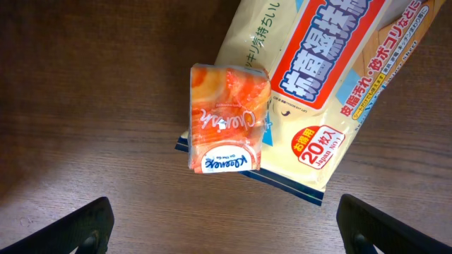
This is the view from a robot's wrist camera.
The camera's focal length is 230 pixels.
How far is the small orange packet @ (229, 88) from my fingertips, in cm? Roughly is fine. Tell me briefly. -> 8 cm.
